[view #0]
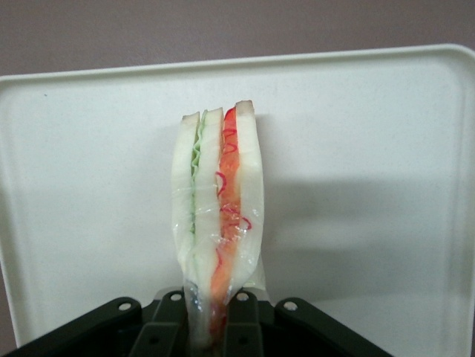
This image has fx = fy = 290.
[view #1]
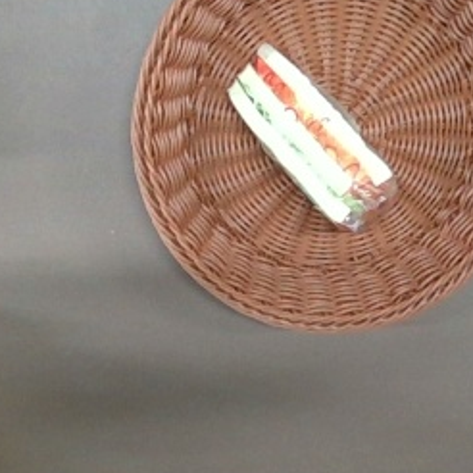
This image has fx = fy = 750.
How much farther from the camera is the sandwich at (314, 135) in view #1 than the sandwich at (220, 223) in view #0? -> 0.357 m.
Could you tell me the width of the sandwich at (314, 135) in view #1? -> Approximately 0.051 m.
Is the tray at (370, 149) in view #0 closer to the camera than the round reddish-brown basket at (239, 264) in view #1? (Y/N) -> Y.
